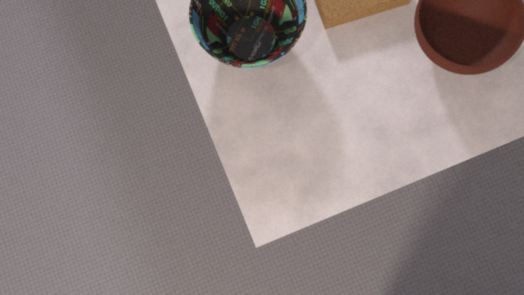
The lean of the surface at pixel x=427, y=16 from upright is 41 deg.
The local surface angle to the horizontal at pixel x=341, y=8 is 0 deg.
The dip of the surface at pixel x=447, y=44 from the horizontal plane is 0 deg.
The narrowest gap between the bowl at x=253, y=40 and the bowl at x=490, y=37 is 12.3 centimeters.
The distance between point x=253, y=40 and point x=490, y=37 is 28.2 centimeters.
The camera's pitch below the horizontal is 75 deg.
